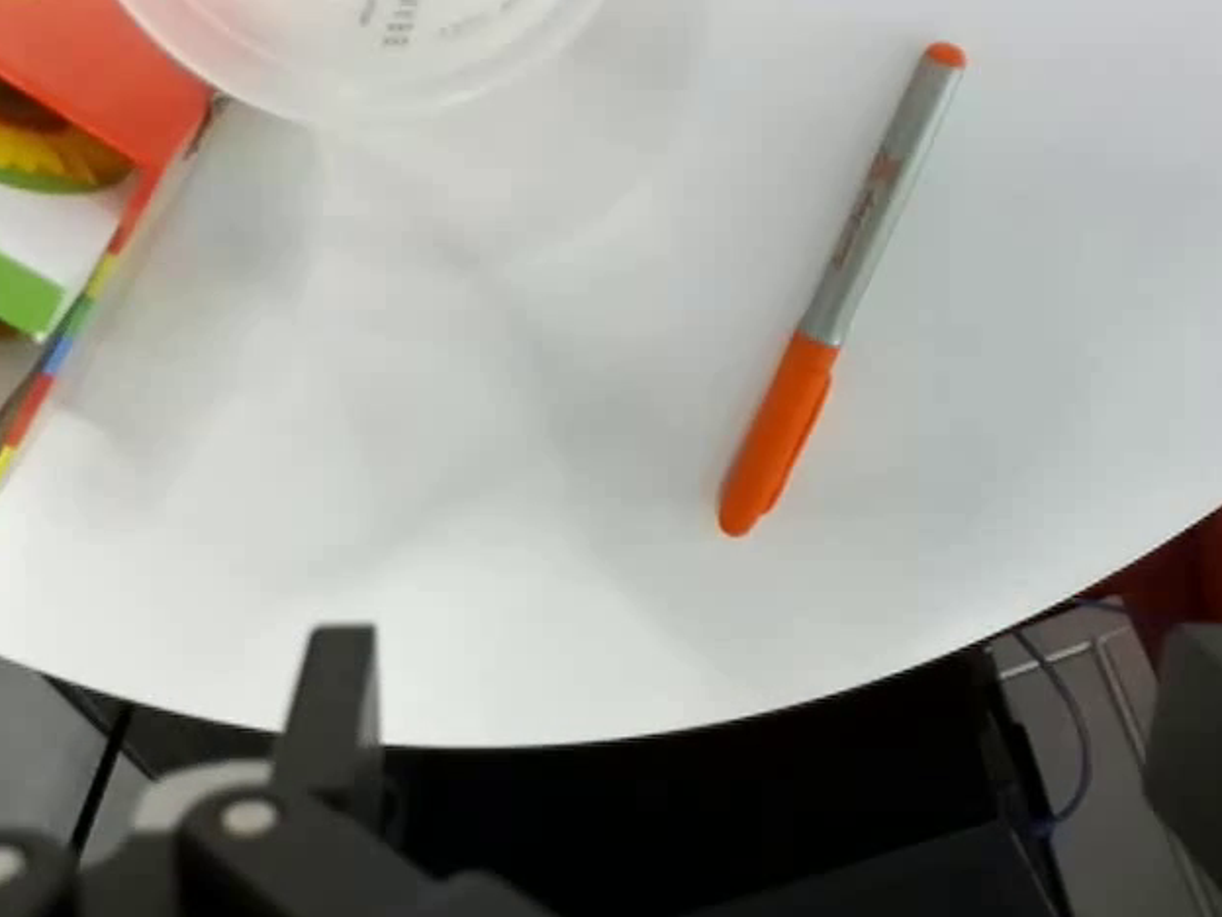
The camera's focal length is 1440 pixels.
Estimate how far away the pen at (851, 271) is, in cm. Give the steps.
True span: about 13.7 cm
Endpoints: (731, 533), (955, 48)
Span in pixels = sqrt((955 - 731)^2 + (533 - 48)^2) = 534 px
Depth = focal length * true span / span in pixels = 1440 * 13.7 / 534 = 36.9 cm
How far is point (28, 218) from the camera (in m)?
0.247
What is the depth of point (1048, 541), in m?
0.403
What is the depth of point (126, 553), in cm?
43.4
